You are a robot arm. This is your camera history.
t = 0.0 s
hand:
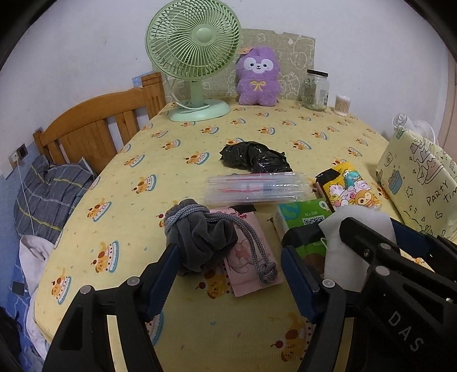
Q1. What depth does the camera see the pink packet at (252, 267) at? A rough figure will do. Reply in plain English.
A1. The depth is 13 centimeters.

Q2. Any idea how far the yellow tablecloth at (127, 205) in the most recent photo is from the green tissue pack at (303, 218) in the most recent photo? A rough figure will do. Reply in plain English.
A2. Looks like 20 centimeters.

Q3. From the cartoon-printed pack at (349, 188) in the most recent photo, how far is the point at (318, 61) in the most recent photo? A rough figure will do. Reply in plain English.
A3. It comes to 61 centimeters.

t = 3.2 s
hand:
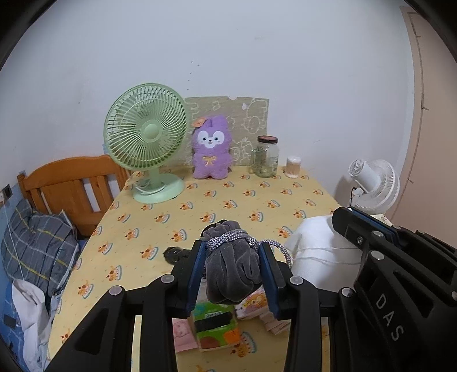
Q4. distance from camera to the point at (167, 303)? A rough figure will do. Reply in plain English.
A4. That's 6 centimeters.

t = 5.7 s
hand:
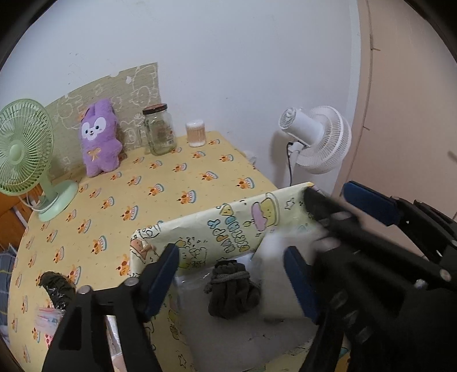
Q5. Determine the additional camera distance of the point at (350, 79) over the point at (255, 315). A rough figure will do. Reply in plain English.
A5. Roughly 54 centimeters farther from the camera.

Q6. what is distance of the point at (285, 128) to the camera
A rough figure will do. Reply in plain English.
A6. The camera is 57 centimeters from the point at (285, 128).

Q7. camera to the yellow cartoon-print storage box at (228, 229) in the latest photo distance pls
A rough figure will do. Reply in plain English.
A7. Somewhere near 17 centimeters.

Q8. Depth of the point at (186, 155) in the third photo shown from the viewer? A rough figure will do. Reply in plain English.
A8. Looks like 48 centimeters.

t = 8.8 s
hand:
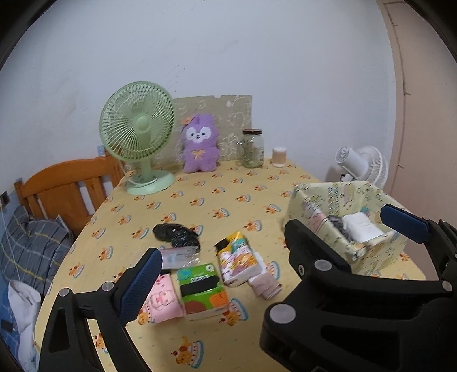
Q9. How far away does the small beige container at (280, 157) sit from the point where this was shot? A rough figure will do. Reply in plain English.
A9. Close to 65 centimeters.

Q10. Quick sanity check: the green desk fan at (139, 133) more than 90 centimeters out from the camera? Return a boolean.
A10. false

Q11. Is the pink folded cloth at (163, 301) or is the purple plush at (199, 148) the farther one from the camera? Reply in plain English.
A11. the purple plush

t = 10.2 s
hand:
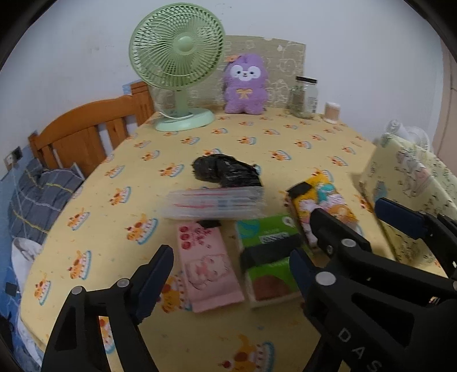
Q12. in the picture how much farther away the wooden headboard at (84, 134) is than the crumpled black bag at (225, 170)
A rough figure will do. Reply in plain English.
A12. Approximately 39 centimeters.

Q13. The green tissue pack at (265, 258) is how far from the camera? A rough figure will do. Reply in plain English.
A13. 12 centimeters.

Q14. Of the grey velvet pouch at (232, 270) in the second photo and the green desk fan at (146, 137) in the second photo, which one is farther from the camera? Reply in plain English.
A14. Probably the green desk fan.

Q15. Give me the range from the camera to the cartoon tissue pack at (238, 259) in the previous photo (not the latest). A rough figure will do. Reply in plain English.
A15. 22 centimeters.

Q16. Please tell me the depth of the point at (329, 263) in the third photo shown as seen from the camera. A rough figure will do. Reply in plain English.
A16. The depth is 5 centimeters.

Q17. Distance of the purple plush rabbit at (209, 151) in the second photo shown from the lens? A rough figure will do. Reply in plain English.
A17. About 58 centimeters from the camera.

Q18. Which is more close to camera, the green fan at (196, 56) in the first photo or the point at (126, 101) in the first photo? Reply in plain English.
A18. That would be the green fan at (196, 56) in the first photo.

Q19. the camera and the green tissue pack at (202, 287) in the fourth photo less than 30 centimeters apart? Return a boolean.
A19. true

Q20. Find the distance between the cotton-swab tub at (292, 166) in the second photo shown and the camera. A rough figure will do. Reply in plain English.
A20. Close to 62 centimeters.

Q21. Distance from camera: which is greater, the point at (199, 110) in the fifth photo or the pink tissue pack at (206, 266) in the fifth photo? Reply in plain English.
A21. The farther one is the point at (199, 110) in the fifth photo.

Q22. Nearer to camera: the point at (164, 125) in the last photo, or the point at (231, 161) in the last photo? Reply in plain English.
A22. I'd say the point at (231, 161) in the last photo.

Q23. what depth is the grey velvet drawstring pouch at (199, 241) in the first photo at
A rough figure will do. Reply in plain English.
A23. It's 12 centimeters away.

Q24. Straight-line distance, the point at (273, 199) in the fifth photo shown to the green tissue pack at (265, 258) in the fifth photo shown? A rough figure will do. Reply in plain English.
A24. It comes to 10 centimeters.

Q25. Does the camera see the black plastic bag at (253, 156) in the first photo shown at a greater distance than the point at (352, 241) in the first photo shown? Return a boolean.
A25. true

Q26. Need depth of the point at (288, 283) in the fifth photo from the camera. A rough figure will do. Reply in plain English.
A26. 10 centimeters.

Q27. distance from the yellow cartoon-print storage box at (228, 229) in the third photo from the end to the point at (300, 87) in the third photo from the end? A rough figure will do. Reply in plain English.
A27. About 76 centimeters, straight-line.

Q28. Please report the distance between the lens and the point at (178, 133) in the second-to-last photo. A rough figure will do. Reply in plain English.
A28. Roughly 67 centimeters from the viewpoint.

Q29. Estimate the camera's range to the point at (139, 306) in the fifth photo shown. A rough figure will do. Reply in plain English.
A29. Estimated at 5 centimeters.

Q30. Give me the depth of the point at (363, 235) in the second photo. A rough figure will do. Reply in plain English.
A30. 8 centimeters from the camera.

